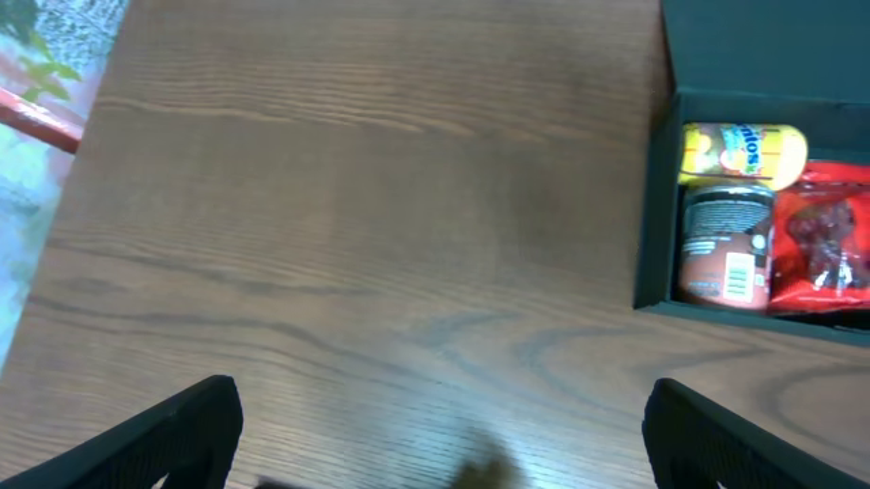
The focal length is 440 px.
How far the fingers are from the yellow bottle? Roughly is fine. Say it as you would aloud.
fifteen inches

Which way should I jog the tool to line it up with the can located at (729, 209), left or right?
right

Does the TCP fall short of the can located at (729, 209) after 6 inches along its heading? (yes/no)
yes

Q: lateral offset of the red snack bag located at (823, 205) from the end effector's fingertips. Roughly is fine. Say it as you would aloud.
right: thirteen inches

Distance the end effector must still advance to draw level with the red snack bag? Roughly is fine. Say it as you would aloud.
eleven inches

